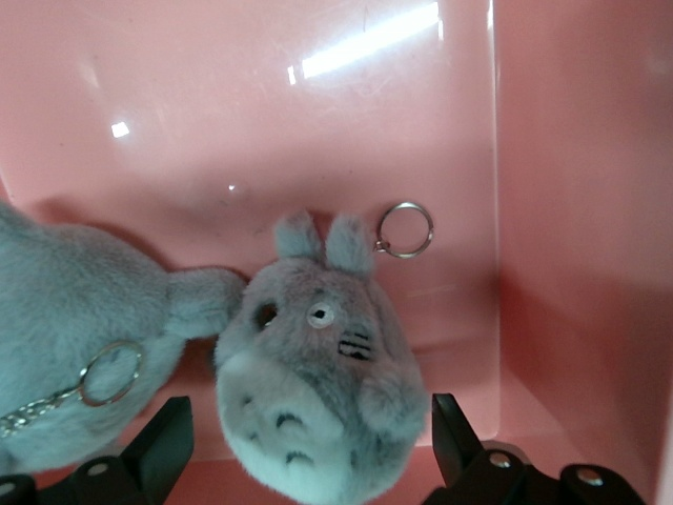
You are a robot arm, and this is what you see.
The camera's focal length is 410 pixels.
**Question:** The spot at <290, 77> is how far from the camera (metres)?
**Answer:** 0.162

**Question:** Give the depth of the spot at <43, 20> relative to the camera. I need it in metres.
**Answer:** 0.161

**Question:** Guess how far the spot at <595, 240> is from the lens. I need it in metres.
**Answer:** 0.112

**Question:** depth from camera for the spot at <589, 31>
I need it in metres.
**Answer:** 0.100

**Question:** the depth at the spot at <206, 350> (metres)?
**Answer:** 0.206

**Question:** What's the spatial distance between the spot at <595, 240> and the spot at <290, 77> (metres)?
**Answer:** 0.123

